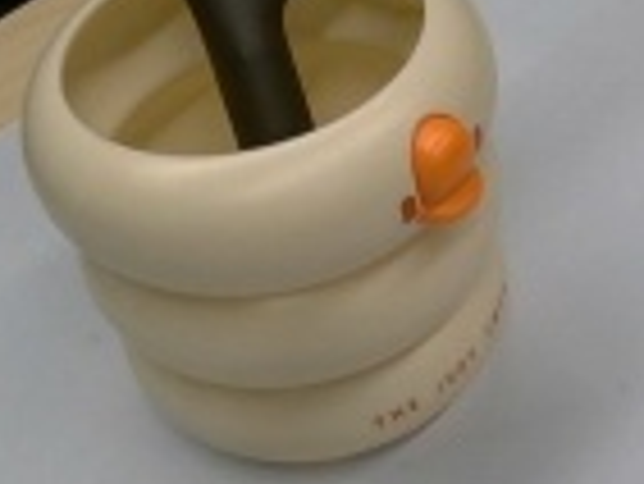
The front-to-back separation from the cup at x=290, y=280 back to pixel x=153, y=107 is 66 mm.
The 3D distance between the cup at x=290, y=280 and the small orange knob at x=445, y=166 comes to 37 mm.
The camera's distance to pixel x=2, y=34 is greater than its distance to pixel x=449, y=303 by 234 mm.
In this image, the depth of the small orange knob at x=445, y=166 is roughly 188 mm.
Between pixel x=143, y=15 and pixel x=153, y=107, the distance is 25 mm.
